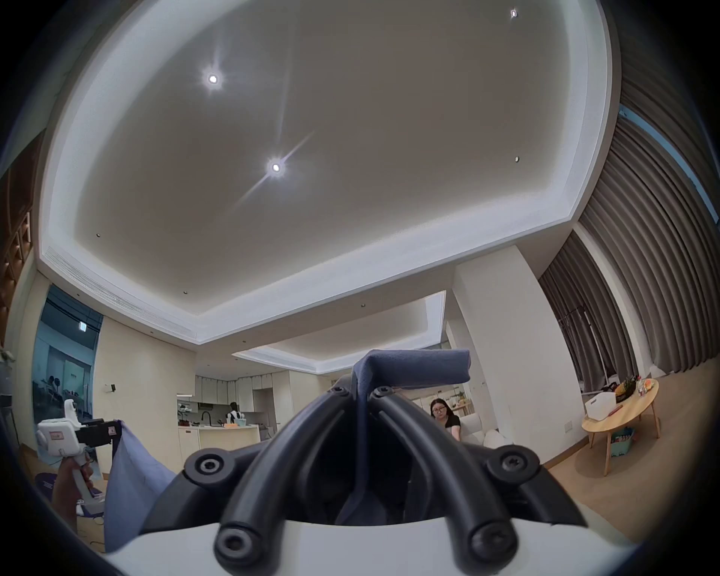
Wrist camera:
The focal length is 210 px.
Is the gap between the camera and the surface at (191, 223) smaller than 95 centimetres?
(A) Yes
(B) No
B
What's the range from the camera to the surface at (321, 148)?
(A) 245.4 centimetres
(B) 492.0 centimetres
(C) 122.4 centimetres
C
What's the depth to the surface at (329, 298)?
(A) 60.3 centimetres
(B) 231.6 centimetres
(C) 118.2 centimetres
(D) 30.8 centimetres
B
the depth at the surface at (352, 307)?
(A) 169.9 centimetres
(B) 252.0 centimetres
B
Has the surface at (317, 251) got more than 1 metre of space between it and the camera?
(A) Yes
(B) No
A
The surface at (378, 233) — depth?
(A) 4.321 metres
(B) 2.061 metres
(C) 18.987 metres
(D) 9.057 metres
B
